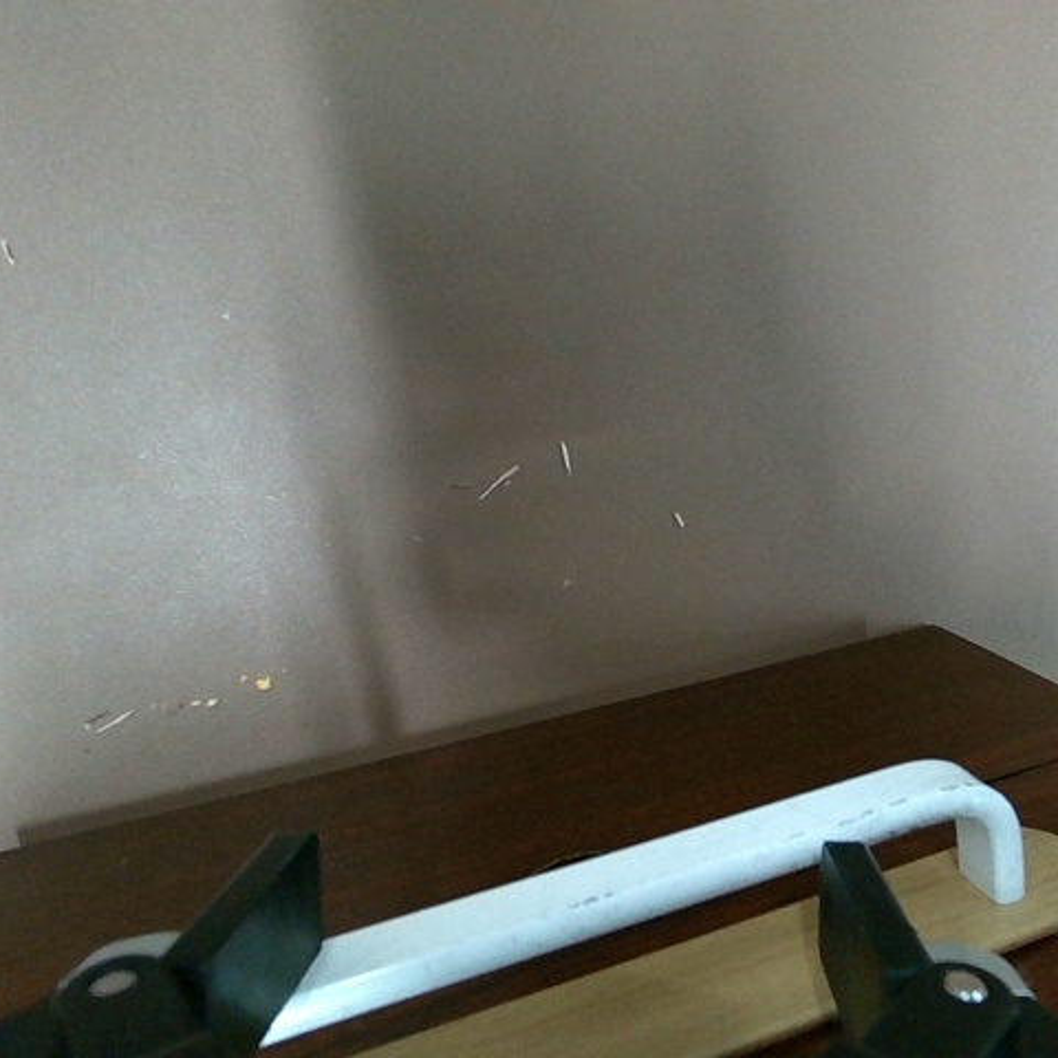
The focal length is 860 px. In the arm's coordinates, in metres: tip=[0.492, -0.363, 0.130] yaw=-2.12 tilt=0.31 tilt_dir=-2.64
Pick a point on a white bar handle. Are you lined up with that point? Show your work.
White bar handle: at (794, 834)
Going straight down, the gripper lands at: (570, 861)
Offset right in the picture ≈ 0.041 m
Offset up in the picture ≈ 0.006 m
Picture right, in the arm's axes = (cos(yaw), sin(yaw)) = (cos(-2.12), sin(-2.12)) = (-0.522, -0.853)
Picture up, in the arm's axes = (-sin(yaw), cos(yaw)) = (0.853, -0.522)
Move = offset right · picture right + offset up · picture up = 0.041 · (-0.522, -0.853) + 0.006 · (0.853, -0.522) = (-0.016, -0.038) m
Target = tip + move = (0.492, -0.363) + (-0.016, -0.038) = (0.476, -0.401) m
Distance to move = √((-0.016)² + (-0.038)²) = 0.041 m
Lined up (within 0.02 m)? 0.041 ≥ 0.02, so no
